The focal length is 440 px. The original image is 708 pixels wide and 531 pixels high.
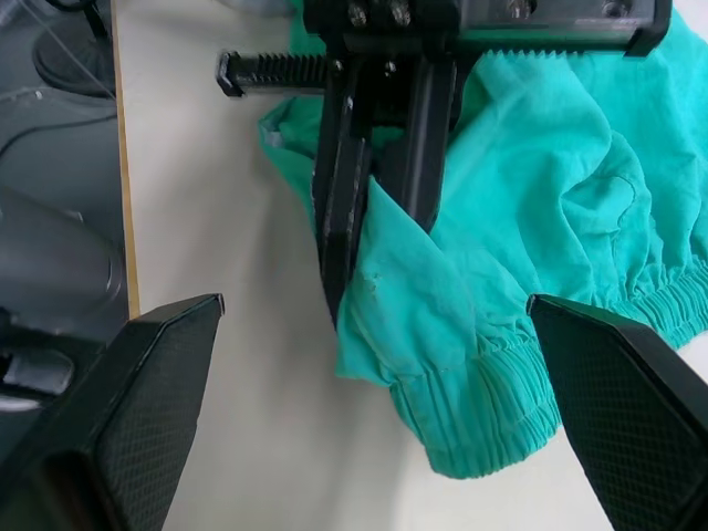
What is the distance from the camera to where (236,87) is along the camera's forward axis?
15.5 centimetres

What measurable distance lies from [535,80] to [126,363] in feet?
0.465

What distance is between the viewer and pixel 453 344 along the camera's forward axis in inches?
4.23

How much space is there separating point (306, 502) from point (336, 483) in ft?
0.036

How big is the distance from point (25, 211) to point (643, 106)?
38.4 centimetres

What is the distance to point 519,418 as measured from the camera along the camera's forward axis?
10.7 centimetres

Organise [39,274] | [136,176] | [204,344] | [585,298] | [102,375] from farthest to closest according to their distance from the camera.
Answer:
[39,274] → [136,176] → [585,298] → [204,344] → [102,375]

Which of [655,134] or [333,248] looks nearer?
[333,248]

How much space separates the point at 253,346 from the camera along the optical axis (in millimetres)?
165

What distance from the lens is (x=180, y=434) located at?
7.9 centimetres

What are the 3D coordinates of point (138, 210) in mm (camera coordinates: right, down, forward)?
(-97, -25, 196)

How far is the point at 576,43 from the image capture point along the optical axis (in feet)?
0.318

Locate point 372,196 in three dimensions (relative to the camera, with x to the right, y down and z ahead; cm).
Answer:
(0.5, -1.8, 11.2)

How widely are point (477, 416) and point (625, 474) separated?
43 millimetres

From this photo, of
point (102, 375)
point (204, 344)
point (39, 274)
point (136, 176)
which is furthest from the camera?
point (39, 274)

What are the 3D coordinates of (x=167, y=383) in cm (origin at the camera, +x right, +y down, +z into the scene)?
(-3.1, 2.0, 7.3)

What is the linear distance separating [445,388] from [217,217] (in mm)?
132

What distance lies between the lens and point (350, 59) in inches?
4.65

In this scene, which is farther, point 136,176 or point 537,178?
point 136,176

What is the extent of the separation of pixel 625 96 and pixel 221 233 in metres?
0.182

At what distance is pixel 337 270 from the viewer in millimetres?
113

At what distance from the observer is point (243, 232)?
0.633 ft

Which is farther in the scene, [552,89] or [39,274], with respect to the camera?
[39,274]
